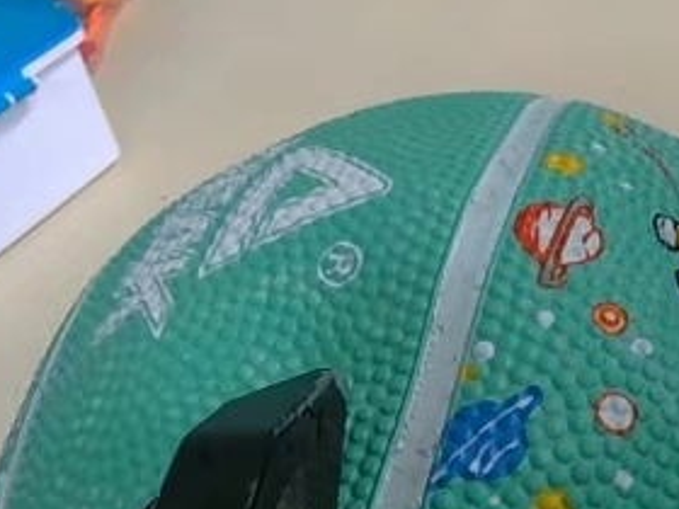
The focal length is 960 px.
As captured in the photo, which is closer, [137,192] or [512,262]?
[512,262]

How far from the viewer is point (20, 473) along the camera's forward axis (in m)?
0.128

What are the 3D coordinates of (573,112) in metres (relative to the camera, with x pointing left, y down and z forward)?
(-0.033, -0.020, 0.132)

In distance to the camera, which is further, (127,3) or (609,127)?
(127,3)

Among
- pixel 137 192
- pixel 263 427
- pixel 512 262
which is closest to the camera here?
pixel 263 427

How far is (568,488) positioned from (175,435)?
4.3 centimetres

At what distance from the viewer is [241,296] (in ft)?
0.372

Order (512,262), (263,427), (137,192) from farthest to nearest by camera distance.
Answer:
(137,192)
(512,262)
(263,427)

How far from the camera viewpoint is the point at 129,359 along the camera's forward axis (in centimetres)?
11.9

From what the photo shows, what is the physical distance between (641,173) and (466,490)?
5.1cm

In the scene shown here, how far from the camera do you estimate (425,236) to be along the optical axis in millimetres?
111

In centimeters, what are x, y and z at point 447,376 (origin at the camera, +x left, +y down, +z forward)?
(-1.2, 1.3, 10.3)

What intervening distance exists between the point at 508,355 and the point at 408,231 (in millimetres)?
19

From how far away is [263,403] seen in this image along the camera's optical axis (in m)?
0.085

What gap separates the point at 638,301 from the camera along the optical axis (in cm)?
10.7

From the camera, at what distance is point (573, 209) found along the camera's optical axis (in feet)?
0.379

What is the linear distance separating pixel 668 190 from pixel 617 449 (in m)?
0.040

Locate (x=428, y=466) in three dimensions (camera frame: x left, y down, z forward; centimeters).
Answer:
(-0.9, 2.2, 10.0)

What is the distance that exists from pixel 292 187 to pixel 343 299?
0.077 feet

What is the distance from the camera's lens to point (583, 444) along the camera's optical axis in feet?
0.316

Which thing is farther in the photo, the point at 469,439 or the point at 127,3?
the point at 127,3

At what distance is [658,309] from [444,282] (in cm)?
2.5

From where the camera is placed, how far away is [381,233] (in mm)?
111
